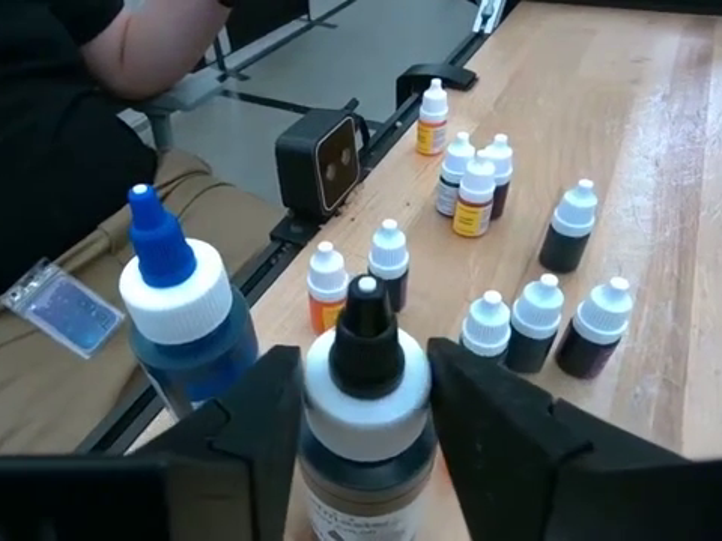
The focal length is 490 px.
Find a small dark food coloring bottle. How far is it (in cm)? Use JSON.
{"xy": [602, 320], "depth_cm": 18.1}
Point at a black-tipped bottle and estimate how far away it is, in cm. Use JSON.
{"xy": [367, 438], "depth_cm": 9.6}
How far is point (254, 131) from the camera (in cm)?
209.4
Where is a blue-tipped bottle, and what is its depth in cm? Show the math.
Pixel: (193, 332)
Edges: (131, 317), (223, 265)
Size in the image = sqrt((223 - 131)^2 + (317 - 265)^2) = 106 px
Actual size ≈ 2.6 cm
Distance = focal length * actual size / size in the image = 490 * 2.6 / 106 = 12.0 cm
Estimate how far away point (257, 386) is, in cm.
8.0
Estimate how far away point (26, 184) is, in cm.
49.2
